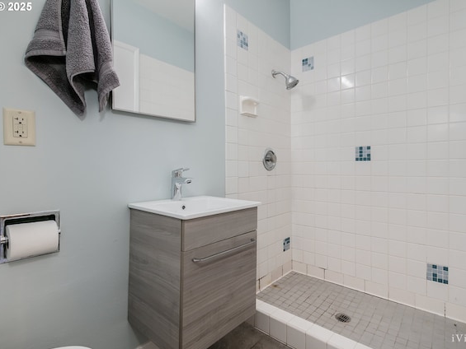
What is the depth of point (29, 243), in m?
0.934
